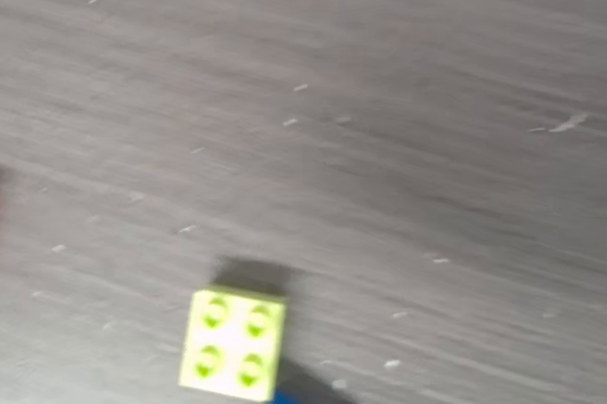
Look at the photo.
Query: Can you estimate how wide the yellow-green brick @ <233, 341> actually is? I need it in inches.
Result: The yellow-green brick @ <233, 341>: about 1.4 inches.
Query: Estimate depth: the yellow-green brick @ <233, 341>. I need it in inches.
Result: The yellow-green brick @ <233, 341> sits about 7.4 inches away.
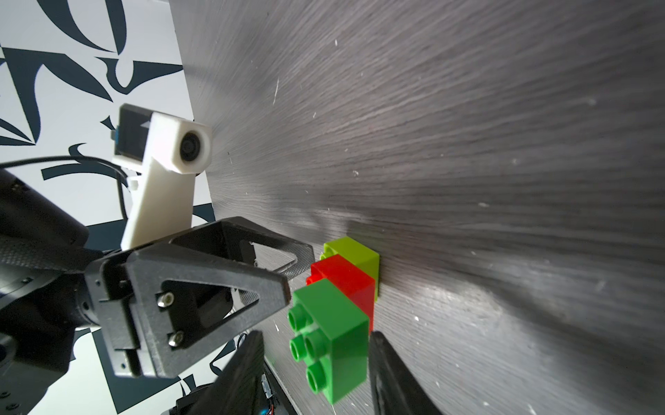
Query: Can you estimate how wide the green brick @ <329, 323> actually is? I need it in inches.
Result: The green brick @ <329, 323>: about 1.4 inches.
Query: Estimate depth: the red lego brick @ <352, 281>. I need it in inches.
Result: The red lego brick @ <352, 281> sits about 4.6 inches away.
